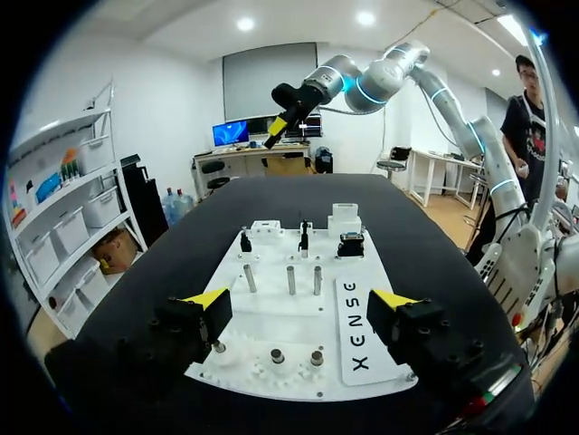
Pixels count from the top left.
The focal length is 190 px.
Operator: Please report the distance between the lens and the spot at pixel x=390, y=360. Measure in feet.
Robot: 0.4 feet
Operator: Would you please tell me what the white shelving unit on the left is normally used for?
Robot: It is normally used for storing bins and other items.
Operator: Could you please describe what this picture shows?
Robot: A fisheye view of a workshop shows a black table with a white board holding metal pegs and connector-like parts, black gripper fingers in front, a robot arm above, and a person standing on the right.
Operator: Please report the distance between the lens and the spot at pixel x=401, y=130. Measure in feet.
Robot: 8.1 feet
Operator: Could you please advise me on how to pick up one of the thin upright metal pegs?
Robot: Grip its sides gently, lift straight up.
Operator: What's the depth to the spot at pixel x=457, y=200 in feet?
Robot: 8.6 feet
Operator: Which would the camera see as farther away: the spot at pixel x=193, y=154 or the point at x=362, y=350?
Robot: the spot at pixel x=193, y=154
